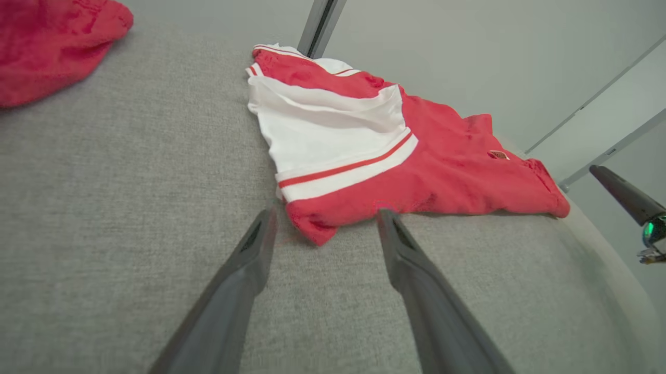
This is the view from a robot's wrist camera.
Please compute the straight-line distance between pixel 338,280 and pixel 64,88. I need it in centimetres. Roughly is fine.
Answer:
About 19 centimetres
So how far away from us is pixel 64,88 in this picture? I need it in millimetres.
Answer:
About 133 millimetres
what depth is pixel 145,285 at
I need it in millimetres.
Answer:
About 98 millimetres
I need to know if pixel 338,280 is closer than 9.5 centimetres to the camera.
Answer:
Nope
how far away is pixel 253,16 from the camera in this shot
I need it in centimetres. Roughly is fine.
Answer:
About 53 centimetres
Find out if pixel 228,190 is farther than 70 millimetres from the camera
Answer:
Yep
